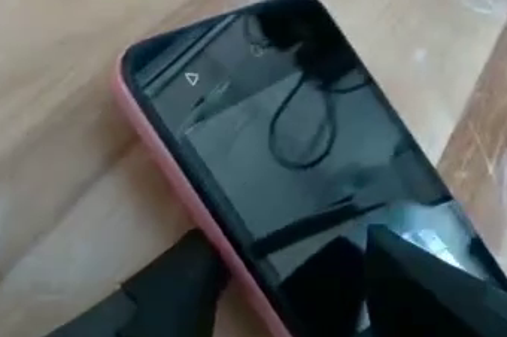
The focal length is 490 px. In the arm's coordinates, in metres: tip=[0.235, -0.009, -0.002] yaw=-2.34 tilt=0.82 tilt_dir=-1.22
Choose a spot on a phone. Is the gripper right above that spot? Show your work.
Phone: at (288, 164)
Going straight down, the gripper lands at: (292, 252)
Error right in the picture ≈ -0.008 m
Error up in the picture ≈ 0.015 m
Picture right, in the arm's axes = (cos(yaw), sin(yaw)) = (cos(-2.34), sin(-2.34)) = (-0.696, -0.718)
Picture up, in the arm's axes = (-sin(yaw), cos(yaw)) = (0.718, -0.696)
Move = error right × picture right + error up × picture up = -0.008 × (-0.696, -0.718) + 0.015 × (0.718, -0.696) = (0.016, -0.005) m
New position = tip + move = (0.235, -0.009) + (0.016, -0.005) = (0.251, -0.014) m
Distance to move = √(0.016² + (-0.005)²) = 0.017 m
Lined up (within 0.02 m)? 0.017 < 0.02, so yes
